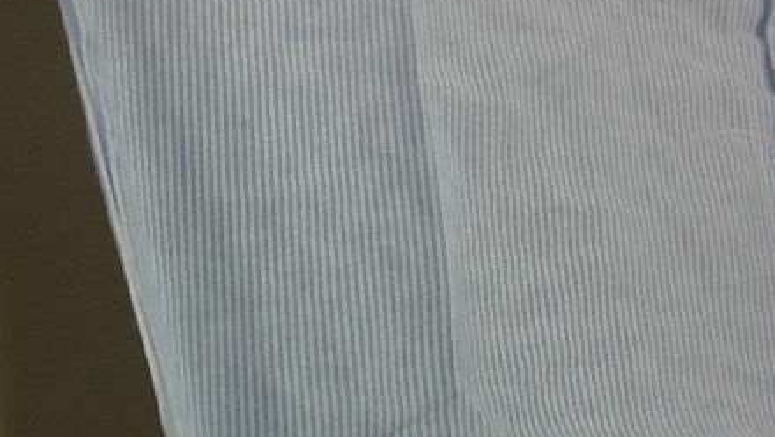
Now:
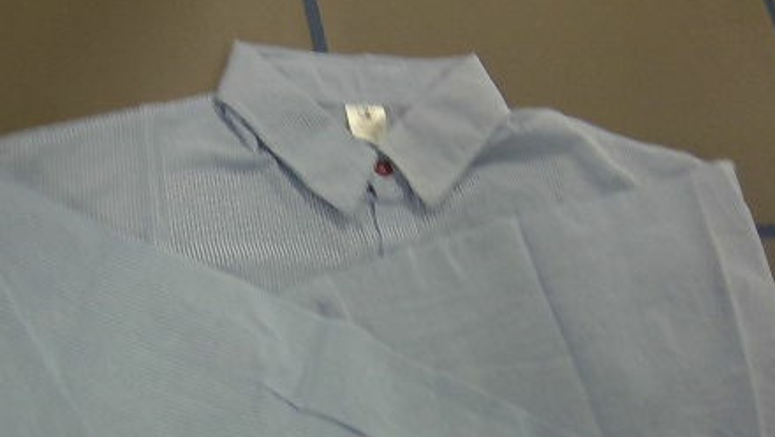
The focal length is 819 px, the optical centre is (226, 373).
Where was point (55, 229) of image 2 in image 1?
out of view
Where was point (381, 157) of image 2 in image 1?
out of view
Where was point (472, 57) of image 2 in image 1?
out of view
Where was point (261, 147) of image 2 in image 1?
out of view
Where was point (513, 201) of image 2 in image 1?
out of view
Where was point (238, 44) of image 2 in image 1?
out of view
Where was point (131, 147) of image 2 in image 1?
out of view
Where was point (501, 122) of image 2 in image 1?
out of view
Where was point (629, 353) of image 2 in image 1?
out of view
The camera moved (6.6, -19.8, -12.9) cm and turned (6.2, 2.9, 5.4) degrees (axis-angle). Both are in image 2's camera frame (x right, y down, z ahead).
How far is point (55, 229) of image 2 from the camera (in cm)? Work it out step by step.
In image 1: out of view, so can't triangulate
Depth by eye ≈ 44.1 cm
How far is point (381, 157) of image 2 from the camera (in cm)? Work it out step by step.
In image 1: out of view, so can't triangulate
Depth by eye ≈ 50.7 cm
